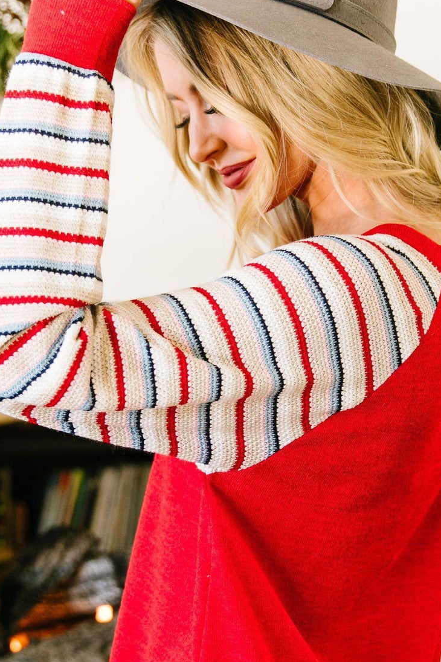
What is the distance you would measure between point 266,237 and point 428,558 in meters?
0.39

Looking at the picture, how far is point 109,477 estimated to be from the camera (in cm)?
189

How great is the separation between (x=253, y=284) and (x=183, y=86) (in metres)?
0.23

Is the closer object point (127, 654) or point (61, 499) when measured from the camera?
point (127, 654)

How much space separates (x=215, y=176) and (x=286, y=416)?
36 cm

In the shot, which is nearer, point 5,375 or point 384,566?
point 5,375

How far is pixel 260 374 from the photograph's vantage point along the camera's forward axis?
25.1 inches

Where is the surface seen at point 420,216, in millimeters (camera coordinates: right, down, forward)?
(146, -83, 772)

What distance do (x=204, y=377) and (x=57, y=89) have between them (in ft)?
0.65

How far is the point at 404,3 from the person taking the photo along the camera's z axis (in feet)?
6.26

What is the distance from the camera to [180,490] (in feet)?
2.48

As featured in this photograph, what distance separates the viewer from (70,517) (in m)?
1.87

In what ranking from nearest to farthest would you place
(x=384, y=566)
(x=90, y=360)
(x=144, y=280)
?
(x=90, y=360) < (x=384, y=566) < (x=144, y=280)

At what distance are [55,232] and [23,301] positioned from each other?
5cm

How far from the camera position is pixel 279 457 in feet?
2.28

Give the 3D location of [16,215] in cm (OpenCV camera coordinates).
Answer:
(-12, -7, 62)

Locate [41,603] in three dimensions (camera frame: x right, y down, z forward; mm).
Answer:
(-320, 489, 1844)

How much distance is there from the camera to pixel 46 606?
72.7 inches

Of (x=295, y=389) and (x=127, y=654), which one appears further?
(x=127, y=654)

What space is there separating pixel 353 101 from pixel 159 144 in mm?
1028

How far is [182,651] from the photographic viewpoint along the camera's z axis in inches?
28.8

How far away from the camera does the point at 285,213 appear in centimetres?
103

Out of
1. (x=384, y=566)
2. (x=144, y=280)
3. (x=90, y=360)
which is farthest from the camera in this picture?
(x=144, y=280)
